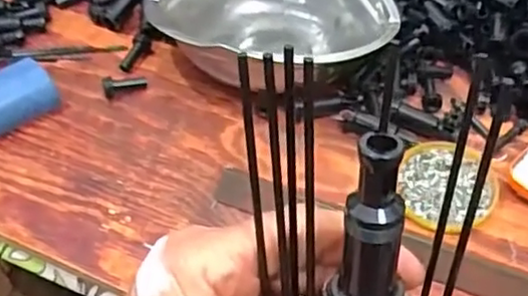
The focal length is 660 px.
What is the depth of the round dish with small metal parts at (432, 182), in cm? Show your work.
Edge pixels: (397, 187), (499, 187)
Real size ≈ 8.3 cm
Size in pixels = 499 - 397 = 102 px
Distance from the camera = focal length * real size / size in pixels = 660 * 8.3 / 102 = 53.7 cm
